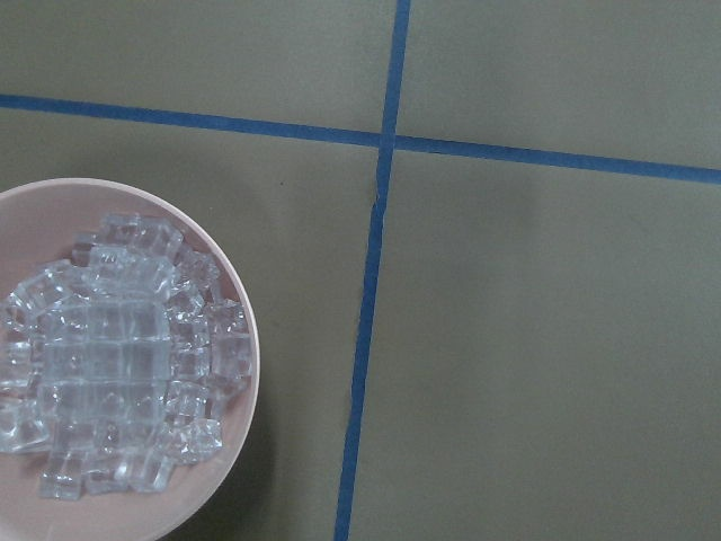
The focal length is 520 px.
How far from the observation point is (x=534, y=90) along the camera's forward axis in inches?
14.75

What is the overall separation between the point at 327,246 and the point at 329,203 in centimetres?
3.1

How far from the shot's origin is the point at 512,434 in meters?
0.364

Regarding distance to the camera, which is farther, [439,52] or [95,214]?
[439,52]

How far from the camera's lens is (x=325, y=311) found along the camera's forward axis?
37.0 cm

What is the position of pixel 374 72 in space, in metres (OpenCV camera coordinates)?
(0.009, -0.142, 0.377)

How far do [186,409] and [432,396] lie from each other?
164mm

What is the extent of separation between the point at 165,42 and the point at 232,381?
0.826ft

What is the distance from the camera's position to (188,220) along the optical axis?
0.275m

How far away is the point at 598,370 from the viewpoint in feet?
1.199

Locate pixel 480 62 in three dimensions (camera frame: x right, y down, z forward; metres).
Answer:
(0.085, -0.149, 0.376)

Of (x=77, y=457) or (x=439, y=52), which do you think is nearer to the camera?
(x=77, y=457)

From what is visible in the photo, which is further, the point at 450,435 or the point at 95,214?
the point at 450,435

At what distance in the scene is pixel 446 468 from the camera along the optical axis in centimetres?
36.3

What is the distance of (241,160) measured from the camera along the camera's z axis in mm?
376

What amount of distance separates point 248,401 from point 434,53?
0.891ft

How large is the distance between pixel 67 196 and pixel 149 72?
0.137 meters

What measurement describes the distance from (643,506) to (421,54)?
1.165 ft

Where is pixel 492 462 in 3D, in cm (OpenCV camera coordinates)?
(9.1, 13.5, 36.3)

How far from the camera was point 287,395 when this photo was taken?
1.205ft

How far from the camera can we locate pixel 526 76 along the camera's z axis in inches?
14.77
